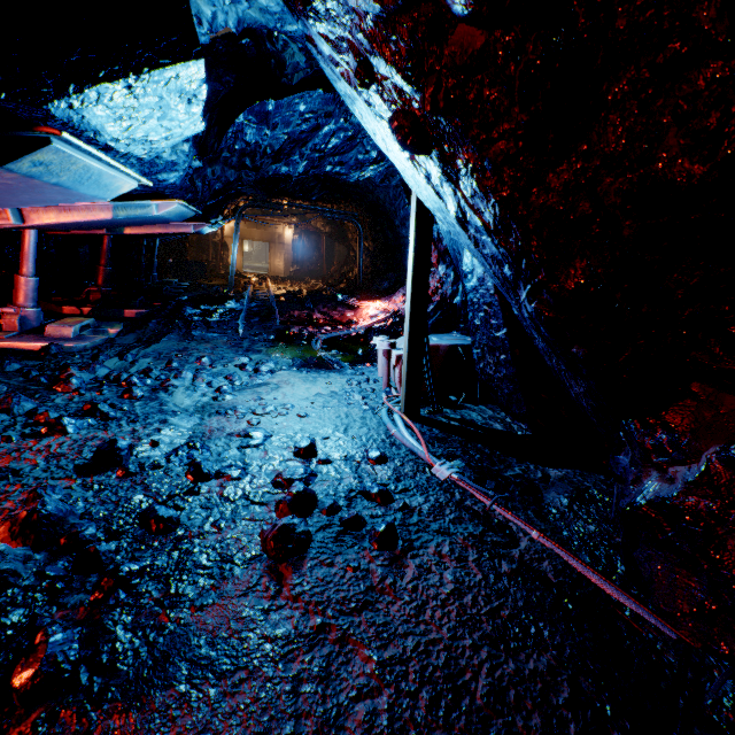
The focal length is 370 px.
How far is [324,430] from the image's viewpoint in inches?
147

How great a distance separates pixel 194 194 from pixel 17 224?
111 inches

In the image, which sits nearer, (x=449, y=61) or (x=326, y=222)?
(x=449, y=61)

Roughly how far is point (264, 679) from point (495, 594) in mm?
1268

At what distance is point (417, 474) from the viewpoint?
313 centimetres

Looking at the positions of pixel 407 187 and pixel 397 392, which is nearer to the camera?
pixel 397 392

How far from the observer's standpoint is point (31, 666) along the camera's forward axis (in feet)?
4.52

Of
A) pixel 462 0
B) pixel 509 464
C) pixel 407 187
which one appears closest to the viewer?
pixel 462 0

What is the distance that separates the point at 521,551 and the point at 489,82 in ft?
8.36

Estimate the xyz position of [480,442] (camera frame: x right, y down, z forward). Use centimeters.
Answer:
(119, 79, 387)

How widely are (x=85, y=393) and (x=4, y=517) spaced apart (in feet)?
6.58

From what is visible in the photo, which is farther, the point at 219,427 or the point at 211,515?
the point at 219,427

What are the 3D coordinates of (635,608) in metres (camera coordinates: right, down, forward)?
(1.50, 1.34, 2.05)

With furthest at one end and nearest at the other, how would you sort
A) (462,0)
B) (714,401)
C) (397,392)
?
(397,392)
(714,401)
(462,0)

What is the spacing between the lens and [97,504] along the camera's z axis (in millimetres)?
2299

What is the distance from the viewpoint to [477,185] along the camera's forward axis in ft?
5.62

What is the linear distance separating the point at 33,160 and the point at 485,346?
13.0ft

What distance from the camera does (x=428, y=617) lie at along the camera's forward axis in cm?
188

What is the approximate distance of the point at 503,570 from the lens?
88.2 inches

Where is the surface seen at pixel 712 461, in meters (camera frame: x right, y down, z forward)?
(1.68, 0.46, 1.79)

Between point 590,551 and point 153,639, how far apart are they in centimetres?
257

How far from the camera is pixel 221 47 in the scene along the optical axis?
6.20 m

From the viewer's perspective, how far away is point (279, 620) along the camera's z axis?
5.80 ft
